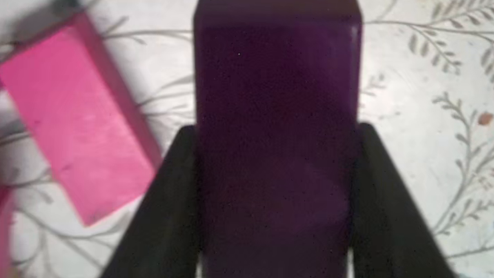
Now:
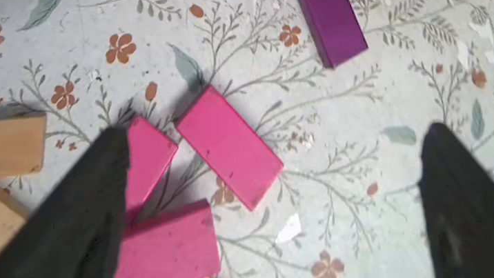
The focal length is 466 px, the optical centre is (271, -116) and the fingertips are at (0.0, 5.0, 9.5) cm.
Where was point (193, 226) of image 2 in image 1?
out of view
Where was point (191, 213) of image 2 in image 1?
out of view
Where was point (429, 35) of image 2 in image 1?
[492, 63]
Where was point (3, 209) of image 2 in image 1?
out of view
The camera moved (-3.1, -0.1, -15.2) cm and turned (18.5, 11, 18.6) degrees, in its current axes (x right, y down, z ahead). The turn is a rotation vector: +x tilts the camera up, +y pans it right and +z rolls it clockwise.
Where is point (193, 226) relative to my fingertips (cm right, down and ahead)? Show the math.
Match in image 1: out of view, so can't triangulate
Estimated depth ~ 22.9 cm
Right of the camera ~ -3.8 cm
Down from the camera ~ 15.8 cm
From the fingertips = (right, down, depth) - fingertips = (-3.8, 15.8, 22.9) - (0.0, 5.0, 9.5) = (-3.8, 10.8, 13.4) cm
Between the fingers? no
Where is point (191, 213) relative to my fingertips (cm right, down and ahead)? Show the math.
Match in image 1: out of view, so can't triangulate
Estimated depth ~ 23.1 cm
Right of the camera ~ -4.0 cm
Down from the camera ~ 15.3 cm
From the fingertips = (right, down, depth) - fingertips = (-4.0, 15.3, 23.1) - (0.0, 5.0, 9.5) = (-4.0, 10.3, 13.6) cm
Between the fingers? no
